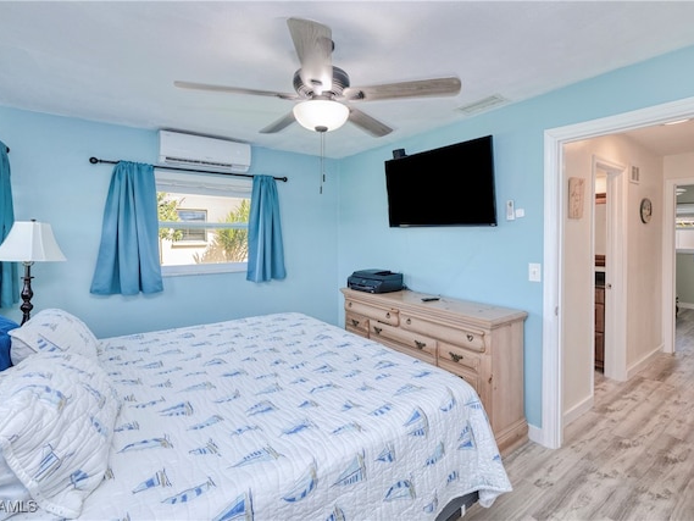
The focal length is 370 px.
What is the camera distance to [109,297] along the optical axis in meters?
3.11

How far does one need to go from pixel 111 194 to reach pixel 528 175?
3257 millimetres

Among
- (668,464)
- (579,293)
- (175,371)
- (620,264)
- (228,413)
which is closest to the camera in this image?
(228,413)

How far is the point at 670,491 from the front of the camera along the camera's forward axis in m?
2.07

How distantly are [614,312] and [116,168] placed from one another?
4.70 meters

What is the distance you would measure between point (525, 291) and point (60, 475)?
104 inches

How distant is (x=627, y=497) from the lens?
2024 millimetres

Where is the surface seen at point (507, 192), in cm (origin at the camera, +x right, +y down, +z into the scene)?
(117, -50, 270)

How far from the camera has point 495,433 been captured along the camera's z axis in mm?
2437

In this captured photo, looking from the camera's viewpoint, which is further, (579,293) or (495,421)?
(579,293)

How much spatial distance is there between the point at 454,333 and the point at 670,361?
3225 millimetres

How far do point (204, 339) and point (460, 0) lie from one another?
2.36m

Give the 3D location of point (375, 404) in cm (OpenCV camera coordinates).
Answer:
(12, 60, 154)

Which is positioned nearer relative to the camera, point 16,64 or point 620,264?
point 16,64

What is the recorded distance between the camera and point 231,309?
12.3 ft

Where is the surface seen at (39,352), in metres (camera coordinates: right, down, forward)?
(-1.39, 0.41, 1.65)

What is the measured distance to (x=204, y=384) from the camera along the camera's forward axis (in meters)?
1.78

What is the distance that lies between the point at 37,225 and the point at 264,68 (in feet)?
5.60

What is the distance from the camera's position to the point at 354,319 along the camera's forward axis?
140 inches

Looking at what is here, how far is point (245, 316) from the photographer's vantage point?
12.6 feet

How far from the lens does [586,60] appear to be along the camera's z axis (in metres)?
2.01

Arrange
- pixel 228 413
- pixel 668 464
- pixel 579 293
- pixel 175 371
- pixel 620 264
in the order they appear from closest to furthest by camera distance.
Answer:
pixel 228 413 → pixel 175 371 → pixel 668 464 → pixel 579 293 → pixel 620 264

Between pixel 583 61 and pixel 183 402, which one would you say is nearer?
pixel 183 402
